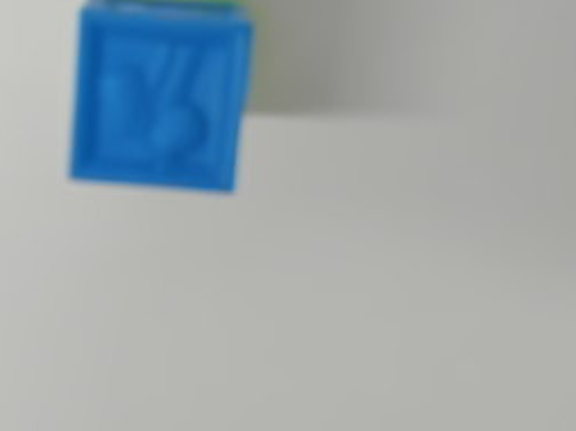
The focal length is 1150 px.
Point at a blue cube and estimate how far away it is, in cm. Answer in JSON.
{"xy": [162, 82], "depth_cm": 35.8}
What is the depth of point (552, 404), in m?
0.495
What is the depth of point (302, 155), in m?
0.464
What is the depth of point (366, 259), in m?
0.476
